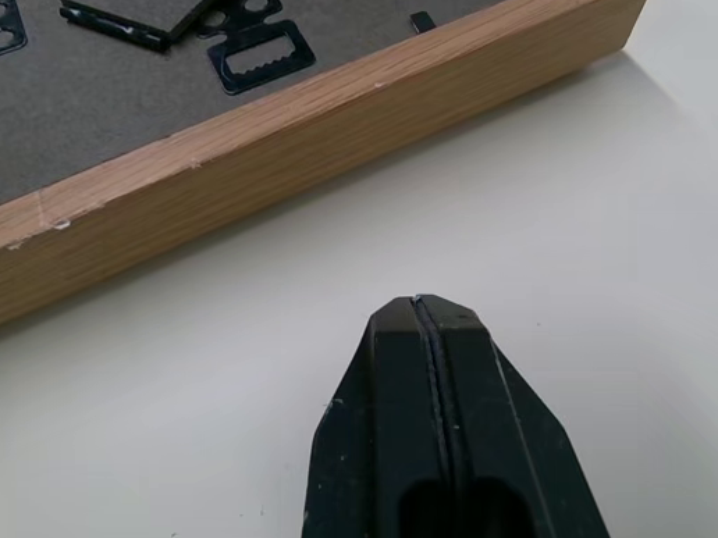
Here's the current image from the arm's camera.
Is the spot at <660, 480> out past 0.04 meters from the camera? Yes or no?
yes
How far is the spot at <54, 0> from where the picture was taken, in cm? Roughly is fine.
Somewhere near 13 centimeters.
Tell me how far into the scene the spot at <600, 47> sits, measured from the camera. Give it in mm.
Somewhere near 136 millimeters.
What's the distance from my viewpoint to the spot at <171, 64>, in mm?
125 millimeters.
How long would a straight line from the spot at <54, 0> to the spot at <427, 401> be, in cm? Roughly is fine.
roughly 14 centimeters
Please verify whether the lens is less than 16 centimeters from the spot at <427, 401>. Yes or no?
yes
